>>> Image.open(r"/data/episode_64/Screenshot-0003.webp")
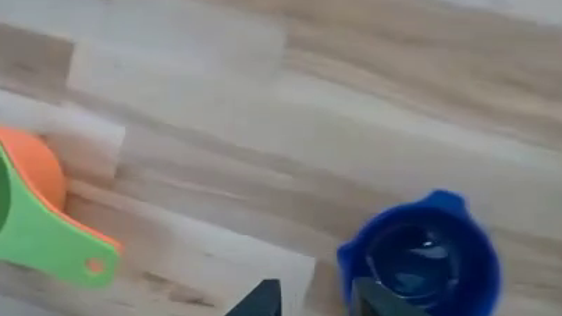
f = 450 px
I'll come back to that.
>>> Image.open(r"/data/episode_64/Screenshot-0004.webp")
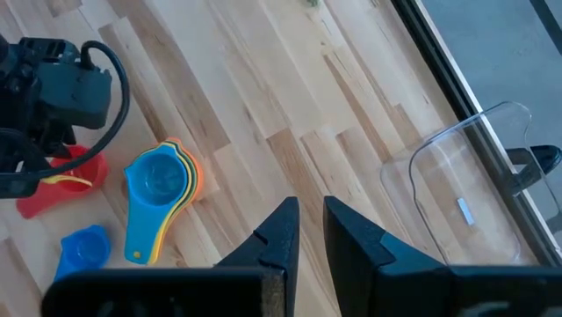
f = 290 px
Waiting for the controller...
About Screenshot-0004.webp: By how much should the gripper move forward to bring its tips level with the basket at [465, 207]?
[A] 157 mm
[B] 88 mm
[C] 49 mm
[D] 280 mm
D
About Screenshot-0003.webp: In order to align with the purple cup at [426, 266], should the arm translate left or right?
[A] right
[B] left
A
